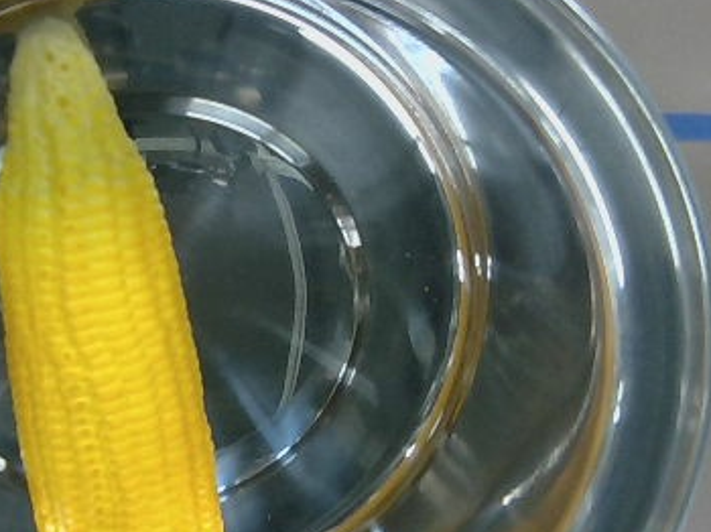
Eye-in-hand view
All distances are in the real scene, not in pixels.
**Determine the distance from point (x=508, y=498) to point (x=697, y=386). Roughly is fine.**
6 centimetres

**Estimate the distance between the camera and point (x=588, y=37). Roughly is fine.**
19 centimetres or so.

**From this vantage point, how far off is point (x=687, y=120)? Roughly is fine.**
35 centimetres from the camera.

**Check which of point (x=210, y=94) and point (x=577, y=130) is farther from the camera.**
The farther one is point (x=210, y=94).

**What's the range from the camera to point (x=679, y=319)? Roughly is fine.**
Close to 22 centimetres.

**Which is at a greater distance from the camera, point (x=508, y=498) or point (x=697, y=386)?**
Point (x=508, y=498), it's more distant.

